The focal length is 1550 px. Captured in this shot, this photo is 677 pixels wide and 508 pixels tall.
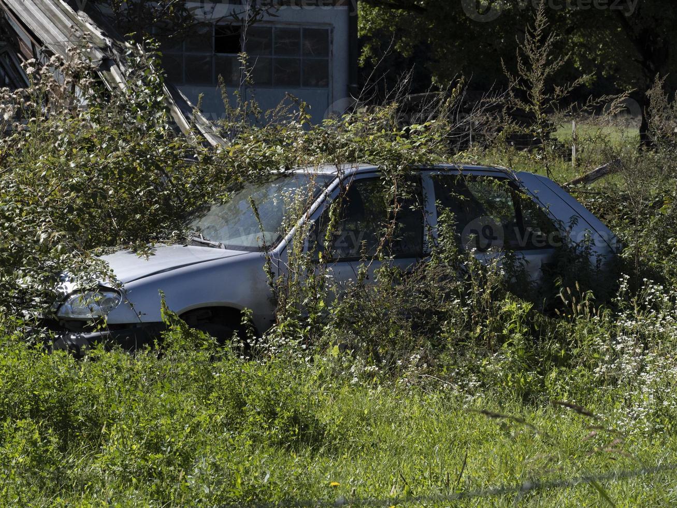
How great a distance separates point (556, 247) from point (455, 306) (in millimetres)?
2644

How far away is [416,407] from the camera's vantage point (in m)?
8.80

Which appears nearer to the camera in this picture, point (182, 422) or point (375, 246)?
point (182, 422)

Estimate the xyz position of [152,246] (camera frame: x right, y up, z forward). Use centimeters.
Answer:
(-136, 5, 1133)

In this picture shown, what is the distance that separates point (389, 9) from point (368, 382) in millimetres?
40354

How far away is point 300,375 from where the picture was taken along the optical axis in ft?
31.1

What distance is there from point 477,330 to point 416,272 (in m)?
0.81

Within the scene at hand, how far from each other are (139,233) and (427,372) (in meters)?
3.74

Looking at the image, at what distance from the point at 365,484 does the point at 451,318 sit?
4.14m

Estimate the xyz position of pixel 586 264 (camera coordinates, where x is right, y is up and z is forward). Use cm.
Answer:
(201, -9, 1260)

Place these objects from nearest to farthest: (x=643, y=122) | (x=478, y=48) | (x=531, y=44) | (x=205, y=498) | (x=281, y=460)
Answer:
(x=205, y=498)
(x=281, y=460)
(x=531, y=44)
(x=643, y=122)
(x=478, y=48)

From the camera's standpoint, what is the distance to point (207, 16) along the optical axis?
108ft

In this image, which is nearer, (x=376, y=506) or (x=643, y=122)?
(x=376, y=506)

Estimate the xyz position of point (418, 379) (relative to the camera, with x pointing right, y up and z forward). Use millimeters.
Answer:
(502, -787, 9750)

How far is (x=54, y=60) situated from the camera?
53.3 feet

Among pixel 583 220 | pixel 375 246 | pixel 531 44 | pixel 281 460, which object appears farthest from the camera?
pixel 531 44

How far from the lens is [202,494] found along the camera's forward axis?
6.00 m

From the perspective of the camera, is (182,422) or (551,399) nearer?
(182,422)

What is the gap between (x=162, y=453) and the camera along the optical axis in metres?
6.89

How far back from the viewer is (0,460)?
21.3 ft

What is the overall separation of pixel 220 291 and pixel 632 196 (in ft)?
18.9

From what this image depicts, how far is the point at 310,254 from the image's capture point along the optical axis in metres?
10.6

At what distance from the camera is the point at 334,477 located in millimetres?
7000
